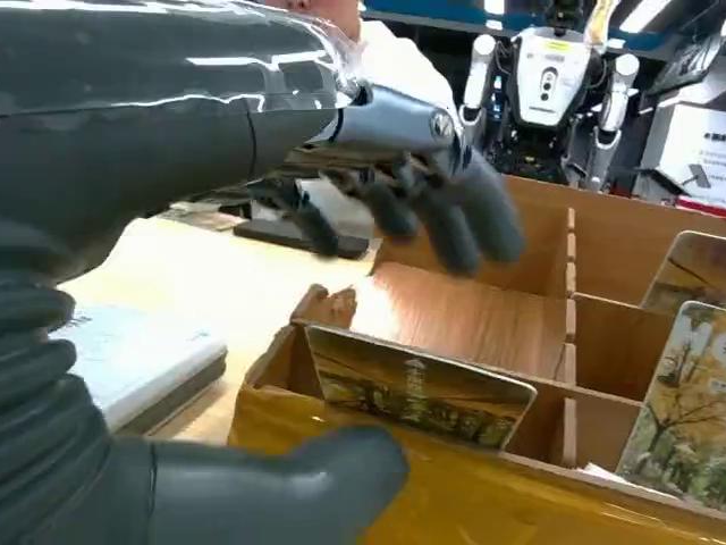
> Would you say the spot at x=336, y=341 sits under 2 inches away from the camera?
No.
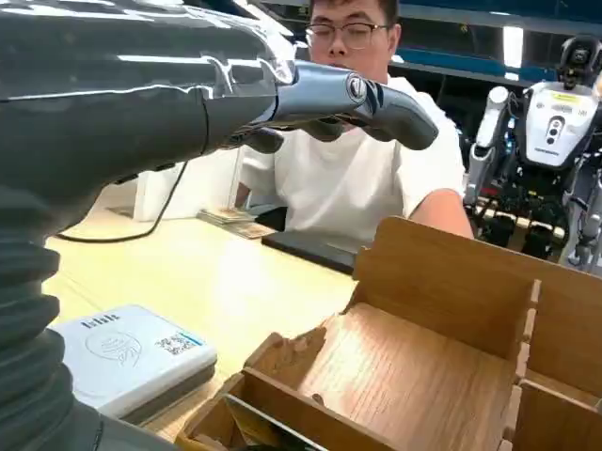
> Would you say the spot at x=366, y=284 sits under 22 inches away from the camera?
Yes.
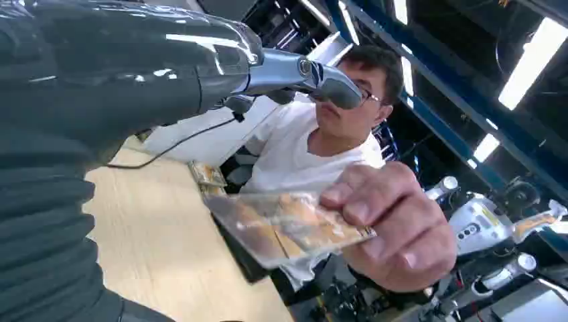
> Would you say the spot at x=501, y=243 sits under 30 inches away from the camera?
No.
